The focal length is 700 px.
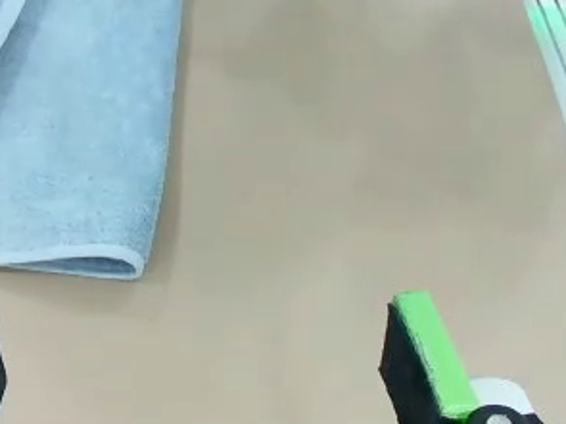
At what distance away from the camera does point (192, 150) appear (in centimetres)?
44.6

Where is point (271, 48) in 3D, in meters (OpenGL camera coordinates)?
(-0.007, 0.119, -0.503)

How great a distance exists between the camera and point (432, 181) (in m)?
0.464

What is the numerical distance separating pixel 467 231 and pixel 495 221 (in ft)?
0.079

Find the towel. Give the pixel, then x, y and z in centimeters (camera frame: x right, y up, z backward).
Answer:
[48,96], at (-15.7, 7.6, -44.5)

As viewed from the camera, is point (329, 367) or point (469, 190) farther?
point (469, 190)

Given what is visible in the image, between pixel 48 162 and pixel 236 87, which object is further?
pixel 236 87

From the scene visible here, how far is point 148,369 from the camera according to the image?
14.40 inches

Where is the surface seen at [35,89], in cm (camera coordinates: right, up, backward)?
(-16.7, 8.2, -44.7)

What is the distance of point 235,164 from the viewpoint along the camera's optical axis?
0.445 meters

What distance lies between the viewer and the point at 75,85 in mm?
454

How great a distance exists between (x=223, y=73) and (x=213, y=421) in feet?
0.800

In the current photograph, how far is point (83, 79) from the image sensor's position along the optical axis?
0.458 meters

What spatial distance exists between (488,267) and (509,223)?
40 mm

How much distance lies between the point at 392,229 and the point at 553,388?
14.4cm

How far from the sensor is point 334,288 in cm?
41.0

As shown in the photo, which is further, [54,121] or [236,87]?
[236,87]

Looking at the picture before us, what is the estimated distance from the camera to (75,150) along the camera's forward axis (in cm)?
42.9
